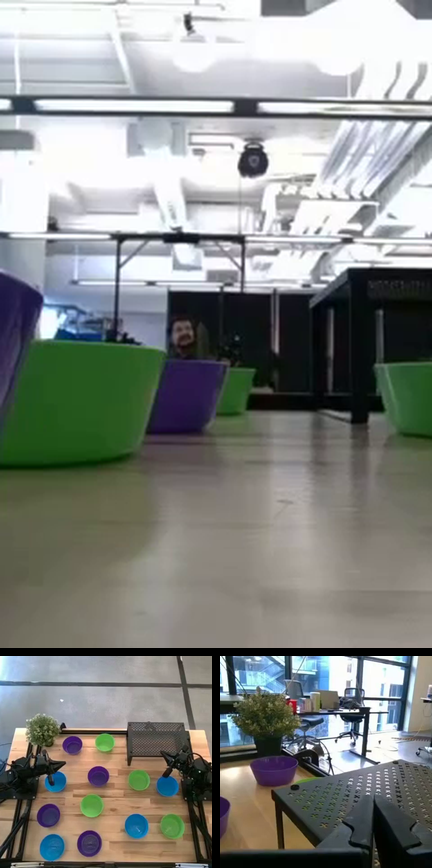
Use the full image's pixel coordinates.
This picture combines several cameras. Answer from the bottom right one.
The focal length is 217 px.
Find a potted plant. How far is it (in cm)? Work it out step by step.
Pixel: (266, 719)
Edge pixels: (250, 735), (289, 706)
Size in the image = √((289 - 250)² + (735 - 706)²) = 49 px
Actual size ≈ 14.2 cm
Distance from the camera = focal length · actual size / size in the image = 217 · 14.2 / 49 = 62.9 cm
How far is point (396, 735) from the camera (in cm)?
508.5
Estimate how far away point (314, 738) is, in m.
3.175
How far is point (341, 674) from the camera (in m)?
4.010
